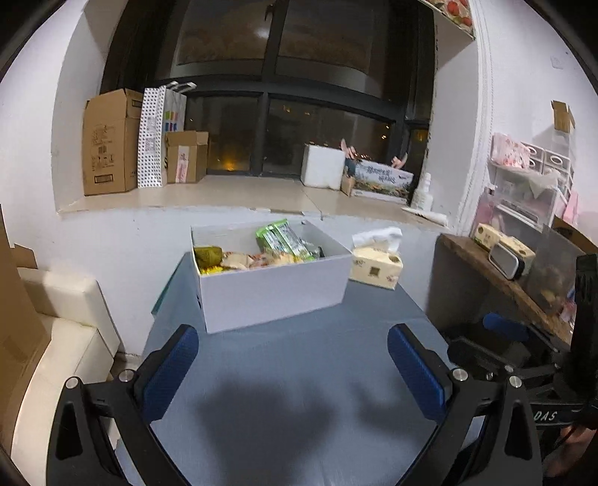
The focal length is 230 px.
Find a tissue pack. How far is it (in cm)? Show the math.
Location: (376, 262)
Endpoints: (374, 286), (379, 228)
Size in the image = √((379 - 374)² + (286 - 228)²) = 58 px
Real size ≈ 14.5 cm
Distance = focal length · real size / size in the image = 230 · 14.5 / 58 = 57.5 cm
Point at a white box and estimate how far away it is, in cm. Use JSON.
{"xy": [275, 290], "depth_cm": 37.9}
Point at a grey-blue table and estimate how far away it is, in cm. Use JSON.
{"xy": [299, 374], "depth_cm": 31.8}
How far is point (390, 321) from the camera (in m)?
0.45
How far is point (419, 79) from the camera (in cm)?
82.6
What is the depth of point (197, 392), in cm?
25.9
